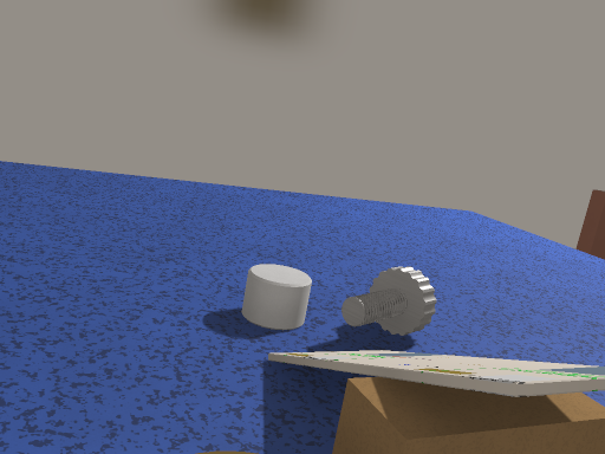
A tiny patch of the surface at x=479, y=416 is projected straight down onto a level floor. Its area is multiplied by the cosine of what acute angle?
About 0 degrees
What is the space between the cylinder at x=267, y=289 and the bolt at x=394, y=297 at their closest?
About 26 mm
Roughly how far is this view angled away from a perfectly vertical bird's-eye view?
About 78 degrees
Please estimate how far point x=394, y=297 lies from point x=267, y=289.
About 87 mm
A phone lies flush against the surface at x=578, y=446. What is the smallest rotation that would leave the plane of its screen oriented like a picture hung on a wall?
About 0 degrees
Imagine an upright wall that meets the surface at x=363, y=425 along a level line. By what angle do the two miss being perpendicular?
About 90 degrees
